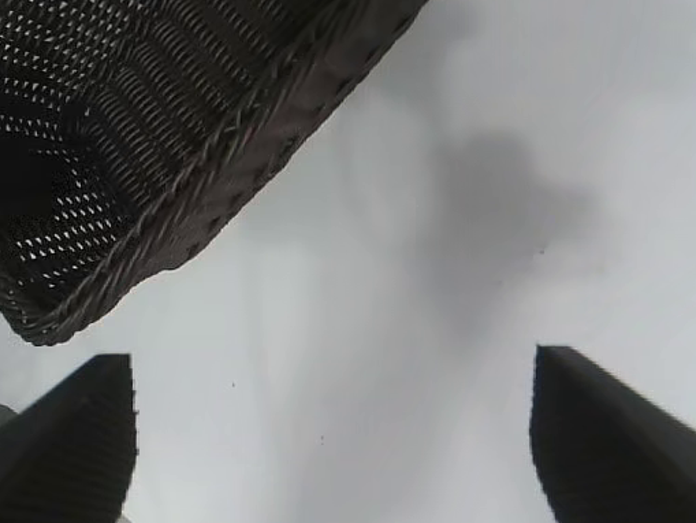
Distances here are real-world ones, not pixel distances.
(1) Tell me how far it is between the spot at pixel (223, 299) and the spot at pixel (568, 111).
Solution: 0.20 m
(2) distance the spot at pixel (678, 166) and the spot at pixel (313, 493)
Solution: 0.23 m
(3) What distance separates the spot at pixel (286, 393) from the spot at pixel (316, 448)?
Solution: 0.03 m
